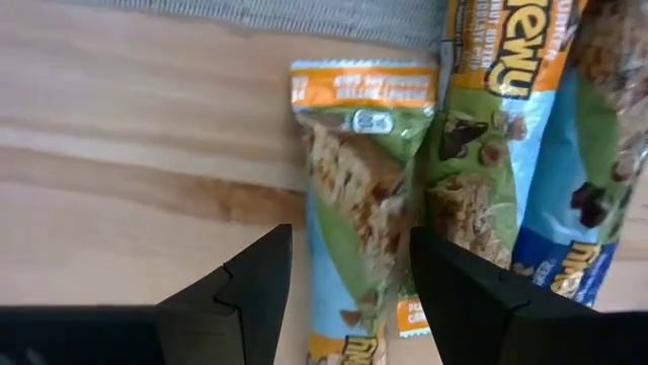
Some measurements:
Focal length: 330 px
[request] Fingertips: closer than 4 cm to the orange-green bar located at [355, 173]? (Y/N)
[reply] Y
